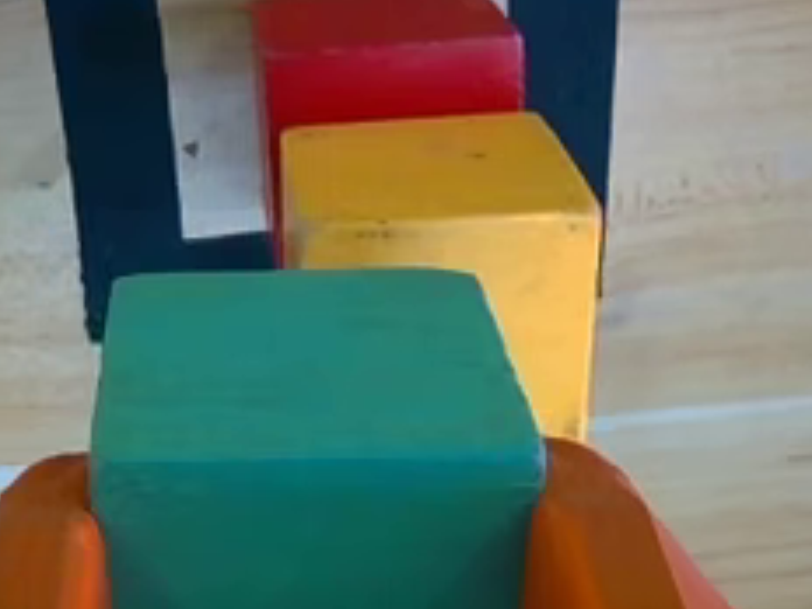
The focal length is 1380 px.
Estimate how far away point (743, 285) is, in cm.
27.3
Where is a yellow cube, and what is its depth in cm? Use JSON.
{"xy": [484, 197], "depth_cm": 18.4}
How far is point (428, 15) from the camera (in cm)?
22.0
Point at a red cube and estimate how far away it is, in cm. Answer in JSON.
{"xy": [383, 50], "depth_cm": 20.8}
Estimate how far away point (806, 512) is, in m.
0.300
